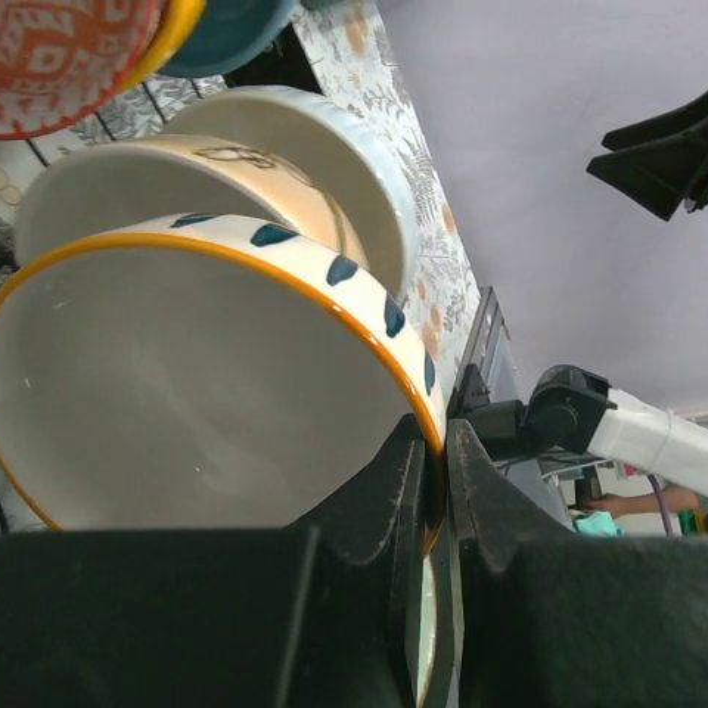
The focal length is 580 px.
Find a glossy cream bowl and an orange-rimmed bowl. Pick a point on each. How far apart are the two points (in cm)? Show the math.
Glossy cream bowl: at (114, 185), depth ≈ 16.2 cm
Orange-rimmed bowl: at (55, 58), depth ≈ 15.2 cm
Offset across the image ≈ 3.2 cm
Depth offset = 16.2 - 15.2 = 1.0 cm
Distance = sqrt(offset across the image^2 + depth offset^2) = sqrt(3.2^2 + 1.0^2) = 3.4 cm
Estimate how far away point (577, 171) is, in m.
0.726
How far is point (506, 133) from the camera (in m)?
0.717
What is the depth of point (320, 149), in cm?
21.3
